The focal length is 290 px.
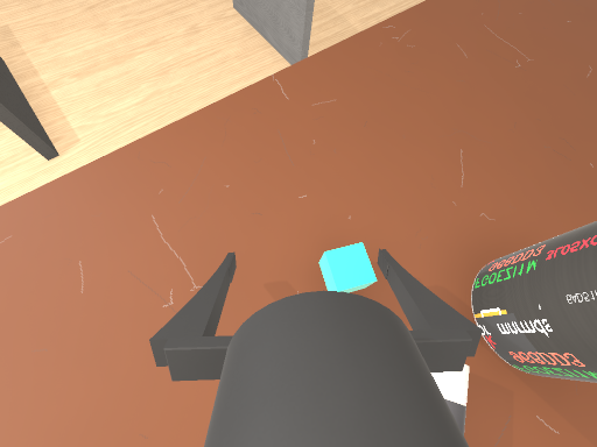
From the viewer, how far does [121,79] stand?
1137 mm

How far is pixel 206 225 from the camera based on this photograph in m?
0.199

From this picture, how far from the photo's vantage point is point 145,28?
1255 mm

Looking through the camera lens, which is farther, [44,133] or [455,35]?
[44,133]

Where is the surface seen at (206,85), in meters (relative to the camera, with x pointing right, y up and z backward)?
(-0.363, 0.547, -1.161)

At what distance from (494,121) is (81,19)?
5.475ft

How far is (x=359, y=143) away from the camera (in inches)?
9.31

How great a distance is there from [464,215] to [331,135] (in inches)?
4.67

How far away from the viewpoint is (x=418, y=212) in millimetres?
217

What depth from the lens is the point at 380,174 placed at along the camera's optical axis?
227mm

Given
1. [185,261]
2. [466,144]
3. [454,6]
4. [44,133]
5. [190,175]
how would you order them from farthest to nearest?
[44,133] > [454,6] > [466,144] > [190,175] > [185,261]

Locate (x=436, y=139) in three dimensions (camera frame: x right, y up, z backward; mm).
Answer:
(115, 71, -245)

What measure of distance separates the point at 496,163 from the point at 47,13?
1794 millimetres

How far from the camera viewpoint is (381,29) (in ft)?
0.961

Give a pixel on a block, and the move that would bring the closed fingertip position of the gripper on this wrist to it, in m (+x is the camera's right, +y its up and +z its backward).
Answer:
[346,269], offset (0.023, -0.006, 0.007)

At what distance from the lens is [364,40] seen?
285mm

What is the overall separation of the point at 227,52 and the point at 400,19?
1141mm

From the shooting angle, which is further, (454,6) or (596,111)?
(454,6)
